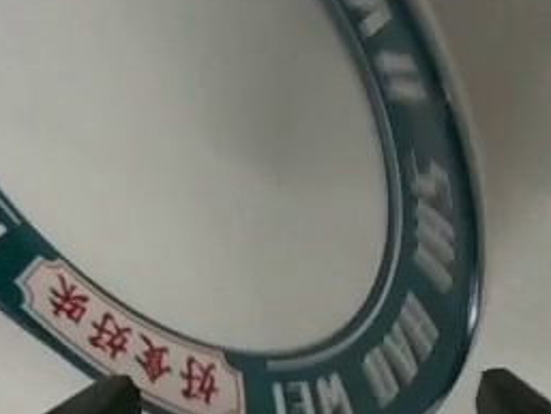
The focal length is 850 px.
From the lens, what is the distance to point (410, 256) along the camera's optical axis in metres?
0.166

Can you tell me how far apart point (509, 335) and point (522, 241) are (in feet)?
0.094

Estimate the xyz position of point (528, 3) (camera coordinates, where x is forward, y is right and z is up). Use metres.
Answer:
(0.148, 0.044, 0.035)

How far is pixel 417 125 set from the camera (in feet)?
0.476

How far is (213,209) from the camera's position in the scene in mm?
207

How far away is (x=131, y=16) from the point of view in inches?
7.30

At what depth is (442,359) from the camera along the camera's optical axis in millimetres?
170

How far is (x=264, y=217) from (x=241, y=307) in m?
0.034

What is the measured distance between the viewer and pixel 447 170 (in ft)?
0.475

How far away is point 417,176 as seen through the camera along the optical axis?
15.2 cm

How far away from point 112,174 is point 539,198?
0.352 ft

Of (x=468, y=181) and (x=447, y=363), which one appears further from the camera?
(x=447, y=363)

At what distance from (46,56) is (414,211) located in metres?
0.101

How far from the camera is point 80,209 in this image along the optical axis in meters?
0.234

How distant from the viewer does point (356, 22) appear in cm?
14.3

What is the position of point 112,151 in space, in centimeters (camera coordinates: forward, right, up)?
(21.5, -4.0, 1.3)

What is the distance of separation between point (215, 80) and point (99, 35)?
0.031m

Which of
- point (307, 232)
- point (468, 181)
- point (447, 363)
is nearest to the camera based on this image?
point (468, 181)

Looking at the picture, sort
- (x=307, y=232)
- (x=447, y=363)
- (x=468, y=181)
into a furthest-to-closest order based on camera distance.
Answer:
1. (x=307, y=232)
2. (x=447, y=363)
3. (x=468, y=181)

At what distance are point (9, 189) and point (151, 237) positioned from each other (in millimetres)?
46

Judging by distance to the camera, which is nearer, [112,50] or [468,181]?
[468,181]

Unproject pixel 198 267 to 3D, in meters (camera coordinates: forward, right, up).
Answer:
(0.222, -0.020, -0.016)

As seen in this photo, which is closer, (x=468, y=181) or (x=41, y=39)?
(x=468, y=181)
